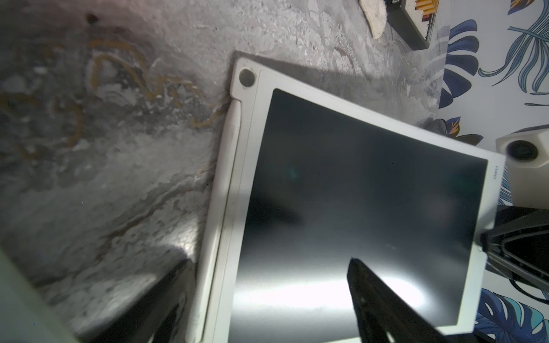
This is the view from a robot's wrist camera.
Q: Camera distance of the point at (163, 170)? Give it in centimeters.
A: I'd say 7.9 cm.
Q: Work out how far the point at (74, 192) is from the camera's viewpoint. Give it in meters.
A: About 0.063 m from the camera.
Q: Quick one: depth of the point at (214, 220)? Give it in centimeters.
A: It's 8.9 cm away.
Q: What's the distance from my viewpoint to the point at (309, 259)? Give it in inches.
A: Its depth is about 4.5 in.
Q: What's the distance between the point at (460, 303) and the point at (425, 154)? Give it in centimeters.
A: approx 14.2 cm
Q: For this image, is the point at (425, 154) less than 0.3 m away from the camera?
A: yes
